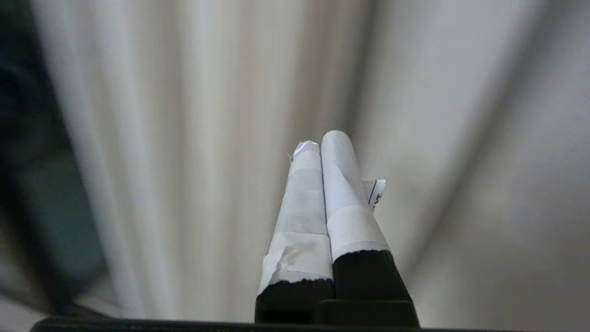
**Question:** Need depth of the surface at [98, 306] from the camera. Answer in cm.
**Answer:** It's roughly 126.3 centimetres from the lens.

